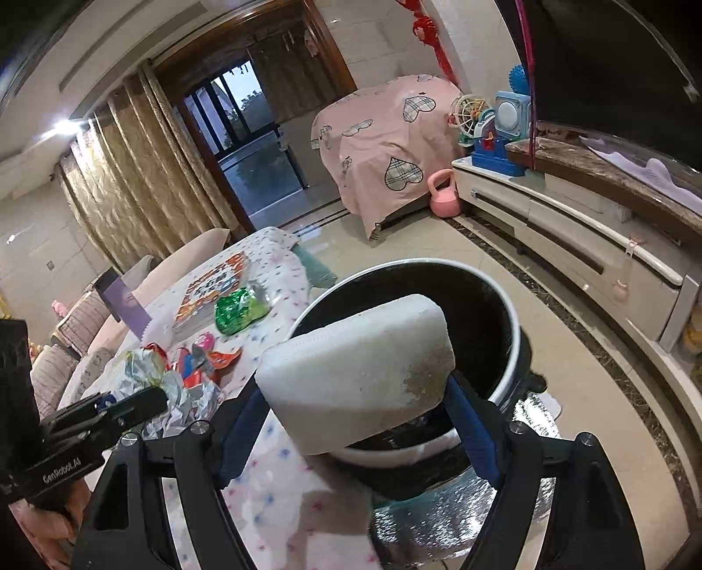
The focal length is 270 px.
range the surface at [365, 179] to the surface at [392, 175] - 13.5 cm
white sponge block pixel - [355, 373]
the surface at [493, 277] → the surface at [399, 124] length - 89.7 cm
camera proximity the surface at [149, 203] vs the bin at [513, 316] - the bin at [513, 316]
